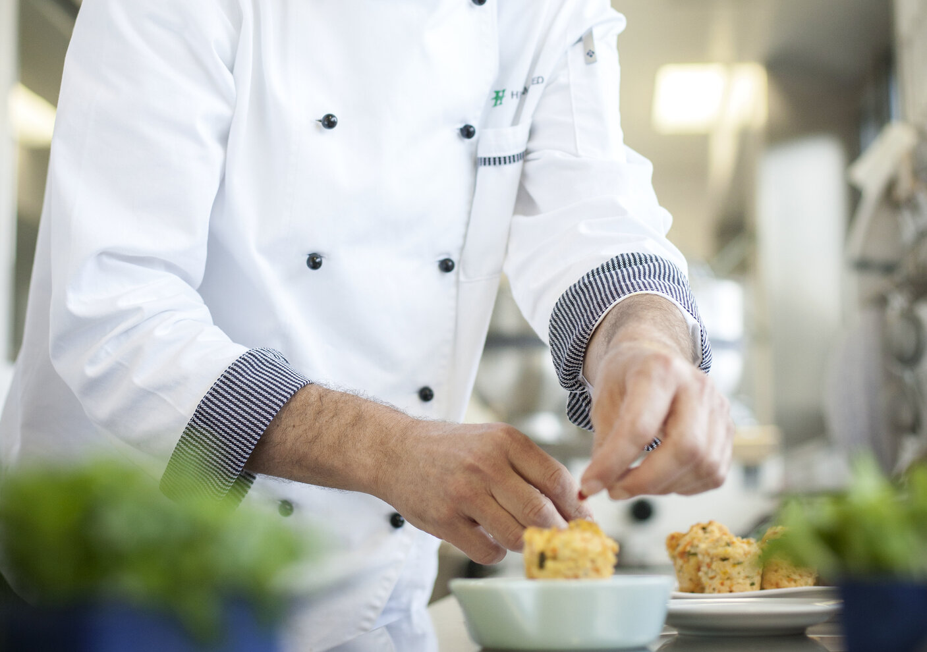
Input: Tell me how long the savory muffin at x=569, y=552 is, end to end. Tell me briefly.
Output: 7.3 centimeters, roughly.
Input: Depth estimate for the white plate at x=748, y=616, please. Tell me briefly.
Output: 109.2 centimeters or so.
